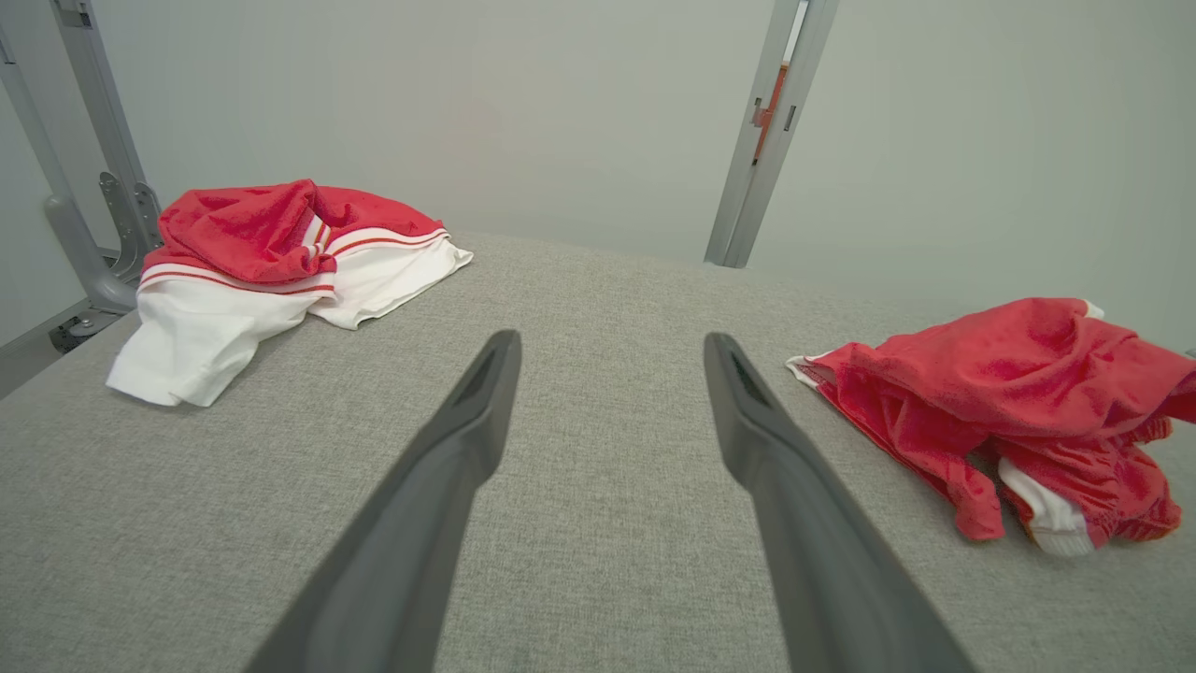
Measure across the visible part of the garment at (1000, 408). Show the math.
Physical size ≈ 11.6 cm
Edge pixels: (980, 312), (1026, 530)
Size in the image = √((1026 − 980)² + (530 − 312)²) = 223 px
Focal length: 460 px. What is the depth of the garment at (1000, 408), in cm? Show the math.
Distance from the camera = focal length × physical size / size in the image = 460 × 11.6 / 223 = 23.9 cm
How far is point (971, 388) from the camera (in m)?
0.213
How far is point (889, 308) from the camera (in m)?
0.427
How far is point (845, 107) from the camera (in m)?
0.639
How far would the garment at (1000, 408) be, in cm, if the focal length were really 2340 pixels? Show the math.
Distance from the camera = focal length × physical size / size in the image = 2340 × 11.6 / 223 = 121.7 cm
